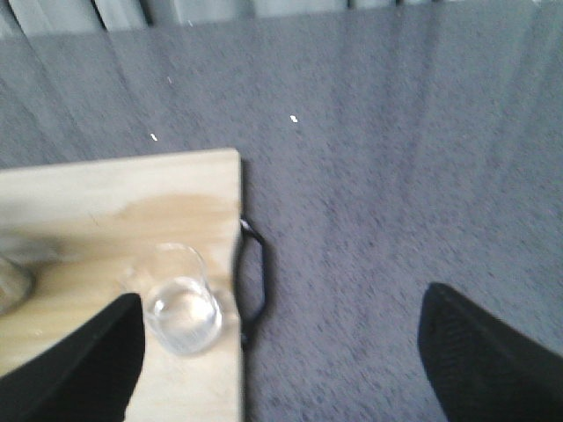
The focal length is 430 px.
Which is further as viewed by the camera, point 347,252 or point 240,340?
point 347,252

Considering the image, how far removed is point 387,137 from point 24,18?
0.558 metres

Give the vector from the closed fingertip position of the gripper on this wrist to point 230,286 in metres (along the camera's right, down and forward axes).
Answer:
(-0.040, 0.029, 0.195)

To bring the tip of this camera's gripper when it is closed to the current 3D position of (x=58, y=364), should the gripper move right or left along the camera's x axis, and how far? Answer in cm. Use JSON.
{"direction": "left", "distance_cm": 4.2}

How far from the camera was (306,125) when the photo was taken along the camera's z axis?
460mm

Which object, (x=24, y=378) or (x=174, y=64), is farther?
(x=174, y=64)

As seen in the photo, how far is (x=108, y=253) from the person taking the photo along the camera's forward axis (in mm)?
341

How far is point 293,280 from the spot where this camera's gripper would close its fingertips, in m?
0.216

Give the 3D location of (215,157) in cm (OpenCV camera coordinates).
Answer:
(-6.6, -4.2, 40.7)

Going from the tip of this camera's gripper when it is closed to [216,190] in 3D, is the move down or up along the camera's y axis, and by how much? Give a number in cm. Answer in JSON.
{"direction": "up", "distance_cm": 4.2}

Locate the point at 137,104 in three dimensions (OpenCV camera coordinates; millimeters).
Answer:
(-174, -115, 512)

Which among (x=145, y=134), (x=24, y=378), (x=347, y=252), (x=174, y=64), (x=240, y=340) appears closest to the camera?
(x=24, y=378)

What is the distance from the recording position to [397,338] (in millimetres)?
293

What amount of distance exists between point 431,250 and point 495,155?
0.435 feet

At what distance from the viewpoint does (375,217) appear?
1.201 feet

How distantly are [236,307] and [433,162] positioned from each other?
23.1 cm

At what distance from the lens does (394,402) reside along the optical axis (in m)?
0.266

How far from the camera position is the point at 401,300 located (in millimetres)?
312

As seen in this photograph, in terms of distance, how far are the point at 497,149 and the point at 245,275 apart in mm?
266

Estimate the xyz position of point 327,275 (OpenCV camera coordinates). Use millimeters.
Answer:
(33, 57, 331)

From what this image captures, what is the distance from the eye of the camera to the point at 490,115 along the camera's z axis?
1.457 ft

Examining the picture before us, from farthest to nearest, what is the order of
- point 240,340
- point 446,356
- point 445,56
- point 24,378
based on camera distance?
point 445,56
point 240,340
point 446,356
point 24,378

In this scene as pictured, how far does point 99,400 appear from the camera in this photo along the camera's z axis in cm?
9.0

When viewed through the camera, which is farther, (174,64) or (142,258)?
(174,64)

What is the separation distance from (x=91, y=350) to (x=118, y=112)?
18.21 inches

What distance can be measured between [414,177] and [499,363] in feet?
1.073

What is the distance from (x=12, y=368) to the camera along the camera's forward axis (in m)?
0.283
